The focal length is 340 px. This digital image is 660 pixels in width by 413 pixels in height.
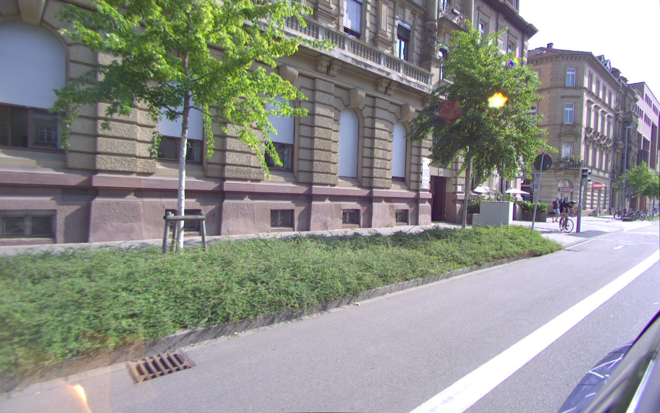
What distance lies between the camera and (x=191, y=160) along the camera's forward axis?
406 inches

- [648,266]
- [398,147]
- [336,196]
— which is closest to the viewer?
[648,266]

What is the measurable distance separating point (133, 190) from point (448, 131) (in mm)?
9465

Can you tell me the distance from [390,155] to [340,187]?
340cm

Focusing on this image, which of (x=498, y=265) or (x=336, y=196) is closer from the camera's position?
(x=498, y=265)

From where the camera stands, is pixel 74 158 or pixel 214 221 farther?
pixel 214 221

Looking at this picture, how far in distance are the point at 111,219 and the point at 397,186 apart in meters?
11.7

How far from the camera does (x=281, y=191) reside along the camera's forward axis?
467 inches

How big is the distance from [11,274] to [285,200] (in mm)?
8340

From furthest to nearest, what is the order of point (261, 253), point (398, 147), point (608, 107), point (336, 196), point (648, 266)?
point (608, 107)
point (398, 147)
point (336, 196)
point (648, 266)
point (261, 253)

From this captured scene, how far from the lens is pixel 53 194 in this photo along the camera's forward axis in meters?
8.00

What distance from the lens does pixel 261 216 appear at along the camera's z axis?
11.4 meters

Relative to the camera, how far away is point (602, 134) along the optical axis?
38810 millimetres

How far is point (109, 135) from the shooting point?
28.0 feet

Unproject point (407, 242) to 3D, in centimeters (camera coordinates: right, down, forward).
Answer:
(222, 104, 919)

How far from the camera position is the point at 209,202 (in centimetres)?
1028

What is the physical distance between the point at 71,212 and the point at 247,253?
5312 mm

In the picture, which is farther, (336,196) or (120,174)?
(336,196)

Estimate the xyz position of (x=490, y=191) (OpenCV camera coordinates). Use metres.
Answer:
(10.59, -0.65, 21.98)

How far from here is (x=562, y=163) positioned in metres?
34.1

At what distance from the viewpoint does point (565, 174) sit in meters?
34.6

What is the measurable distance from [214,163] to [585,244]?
13.3 meters

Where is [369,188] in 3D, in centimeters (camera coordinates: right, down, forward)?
(188, -61, 1478)
